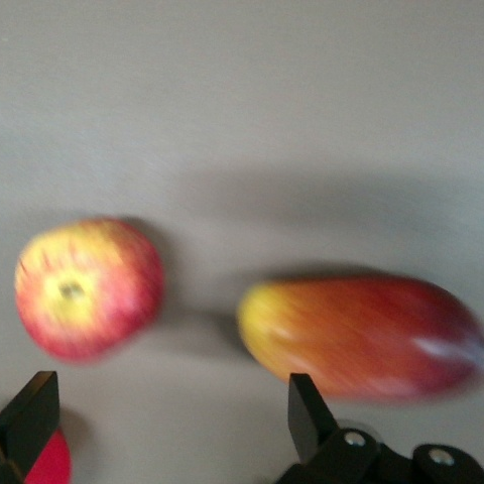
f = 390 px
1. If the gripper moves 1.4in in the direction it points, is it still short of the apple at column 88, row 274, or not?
No
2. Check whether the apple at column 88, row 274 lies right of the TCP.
No
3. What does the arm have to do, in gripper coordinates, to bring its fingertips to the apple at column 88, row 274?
Left: 1.5in / up: 1.9in / forward: 0.6in
